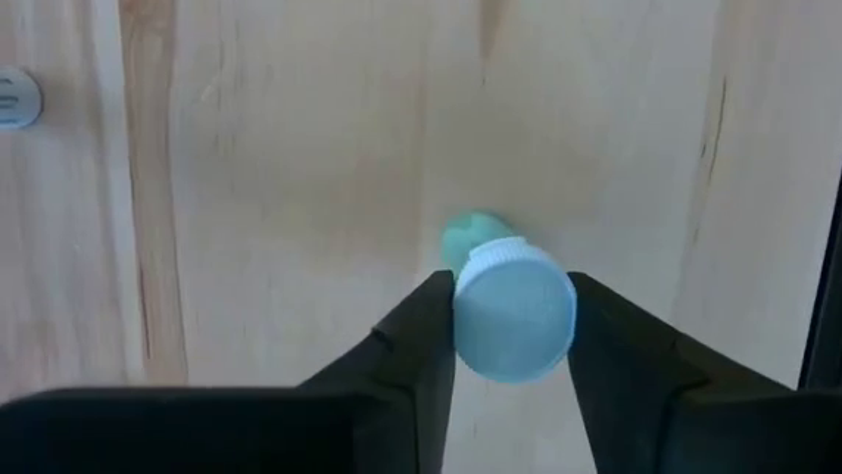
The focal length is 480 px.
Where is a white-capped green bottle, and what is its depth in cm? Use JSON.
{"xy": [510, 309], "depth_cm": 9.0}
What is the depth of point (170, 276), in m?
0.154
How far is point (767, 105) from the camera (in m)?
0.157
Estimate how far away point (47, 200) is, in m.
0.146
